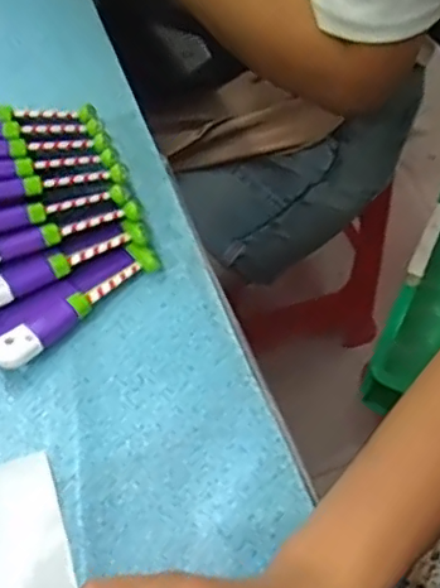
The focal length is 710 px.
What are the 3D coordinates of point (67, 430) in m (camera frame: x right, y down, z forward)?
(-0.088, 0.079, 0.404)

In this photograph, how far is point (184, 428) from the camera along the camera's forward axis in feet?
1.345

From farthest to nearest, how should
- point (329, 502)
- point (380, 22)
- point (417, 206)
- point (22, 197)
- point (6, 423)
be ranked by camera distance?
1. point (417, 206)
2. point (380, 22)
3. point (22, 197)
4. point (6, 423)
5. point (329, 502)

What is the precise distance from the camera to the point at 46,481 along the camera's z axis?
38.2 cm

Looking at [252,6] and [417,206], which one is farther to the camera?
[417,206]

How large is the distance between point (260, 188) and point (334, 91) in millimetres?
184

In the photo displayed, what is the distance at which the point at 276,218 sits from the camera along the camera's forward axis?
781mm

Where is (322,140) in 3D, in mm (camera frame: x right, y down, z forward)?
(104, -156, 750)

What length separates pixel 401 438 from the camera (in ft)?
1.203

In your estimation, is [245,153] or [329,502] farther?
[245,153]

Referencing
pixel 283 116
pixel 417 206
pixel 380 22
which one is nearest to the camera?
pixel 380 22

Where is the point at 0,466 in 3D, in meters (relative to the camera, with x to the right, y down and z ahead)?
(-0.122, 0.095, 0.387)

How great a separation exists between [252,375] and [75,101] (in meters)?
0.260

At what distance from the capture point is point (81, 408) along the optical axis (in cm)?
41.2

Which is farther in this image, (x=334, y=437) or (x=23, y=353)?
(x=334, y=437)

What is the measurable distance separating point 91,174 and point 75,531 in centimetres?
21.9

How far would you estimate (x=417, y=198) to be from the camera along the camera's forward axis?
4.951 feet

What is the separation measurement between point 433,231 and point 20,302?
19.84 inches

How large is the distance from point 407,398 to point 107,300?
0.192 m

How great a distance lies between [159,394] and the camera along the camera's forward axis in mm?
420

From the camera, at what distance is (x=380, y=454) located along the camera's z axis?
0.363 meters

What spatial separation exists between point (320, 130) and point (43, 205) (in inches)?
14.91

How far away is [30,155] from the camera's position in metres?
0.464
